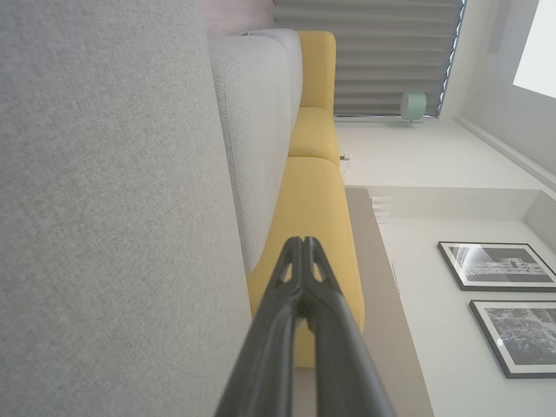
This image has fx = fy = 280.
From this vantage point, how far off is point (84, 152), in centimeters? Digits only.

15.9

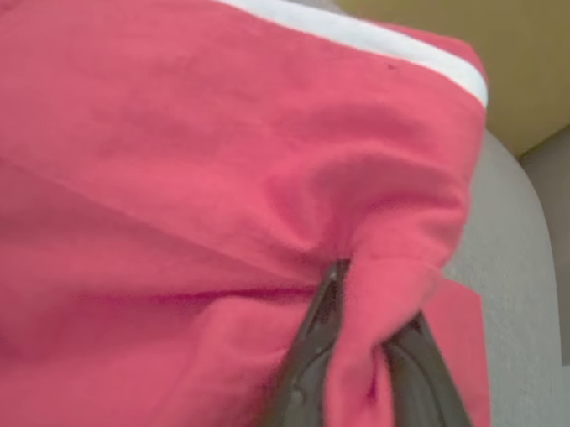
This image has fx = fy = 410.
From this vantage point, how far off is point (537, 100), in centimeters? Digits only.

40.7

